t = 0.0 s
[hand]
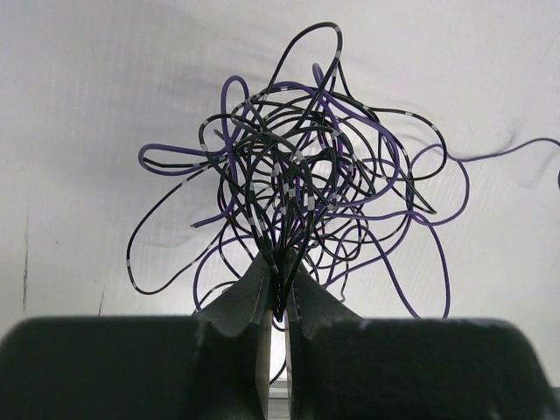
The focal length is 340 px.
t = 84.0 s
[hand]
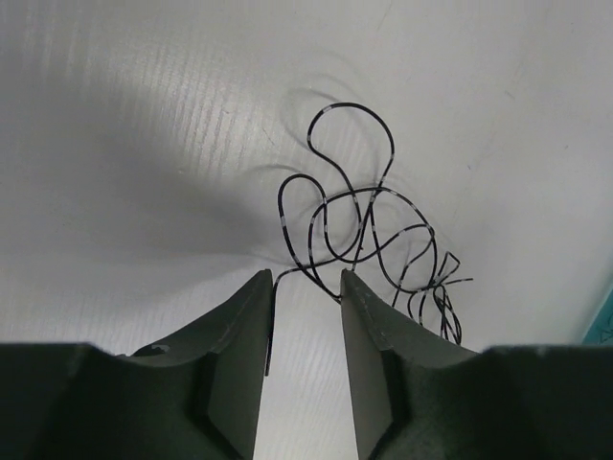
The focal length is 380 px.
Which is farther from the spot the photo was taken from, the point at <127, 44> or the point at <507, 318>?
point at <507, 318>

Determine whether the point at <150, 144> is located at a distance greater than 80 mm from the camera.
yep

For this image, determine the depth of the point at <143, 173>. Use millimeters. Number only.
123

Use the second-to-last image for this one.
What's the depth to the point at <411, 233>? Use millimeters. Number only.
241

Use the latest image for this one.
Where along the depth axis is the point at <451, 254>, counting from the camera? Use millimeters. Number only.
228

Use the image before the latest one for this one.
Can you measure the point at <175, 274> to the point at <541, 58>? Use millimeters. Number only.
280

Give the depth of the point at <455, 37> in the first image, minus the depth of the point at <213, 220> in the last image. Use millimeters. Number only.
61

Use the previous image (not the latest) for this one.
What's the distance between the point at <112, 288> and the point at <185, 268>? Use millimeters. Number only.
46

